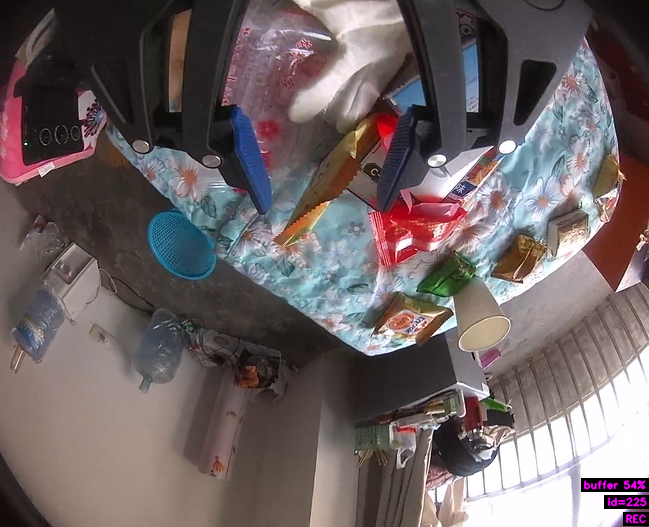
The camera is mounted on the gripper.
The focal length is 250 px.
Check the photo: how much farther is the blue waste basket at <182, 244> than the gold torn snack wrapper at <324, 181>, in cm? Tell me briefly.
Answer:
Roughly 63.1 centimeters farther from the camera.
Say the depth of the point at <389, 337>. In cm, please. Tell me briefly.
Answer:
Somewhere near 36.7 centimeters.
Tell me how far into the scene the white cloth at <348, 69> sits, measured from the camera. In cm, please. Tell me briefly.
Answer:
About 12.2 centimeters.
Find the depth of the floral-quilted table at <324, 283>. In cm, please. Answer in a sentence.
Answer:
That's 31.3 centimeters.
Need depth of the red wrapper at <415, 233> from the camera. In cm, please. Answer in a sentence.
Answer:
I'd say 20.2 centimeters.
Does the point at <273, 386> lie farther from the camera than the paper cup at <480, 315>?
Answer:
Yes
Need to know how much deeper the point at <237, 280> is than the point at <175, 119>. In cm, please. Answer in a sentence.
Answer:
I'd say 95.2 centimeters.
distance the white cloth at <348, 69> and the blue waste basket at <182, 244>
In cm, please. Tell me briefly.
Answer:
About 83.0 centimeters apart.
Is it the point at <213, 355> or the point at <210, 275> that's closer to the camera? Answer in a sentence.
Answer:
Pretty sure it's the point at <210, 275>.
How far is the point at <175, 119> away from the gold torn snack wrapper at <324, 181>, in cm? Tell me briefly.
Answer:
Best guess: 9.7 centimeters.
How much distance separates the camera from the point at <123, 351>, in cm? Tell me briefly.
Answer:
108.0 centimeters.
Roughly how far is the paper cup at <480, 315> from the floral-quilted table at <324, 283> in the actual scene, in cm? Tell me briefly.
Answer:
19.6 centimeters or so.
